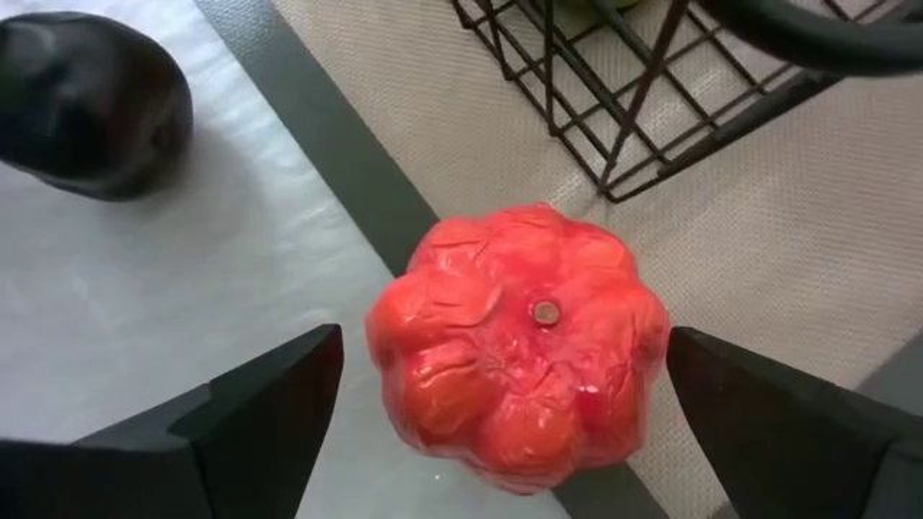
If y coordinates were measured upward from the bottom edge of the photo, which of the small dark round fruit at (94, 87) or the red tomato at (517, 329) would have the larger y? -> the small dark round fruit
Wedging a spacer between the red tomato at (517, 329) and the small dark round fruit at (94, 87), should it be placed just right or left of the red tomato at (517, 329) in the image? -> left
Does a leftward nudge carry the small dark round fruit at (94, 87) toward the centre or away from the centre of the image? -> away from the centre
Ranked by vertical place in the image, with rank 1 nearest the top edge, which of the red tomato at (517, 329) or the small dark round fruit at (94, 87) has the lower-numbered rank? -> the small dark round fruit
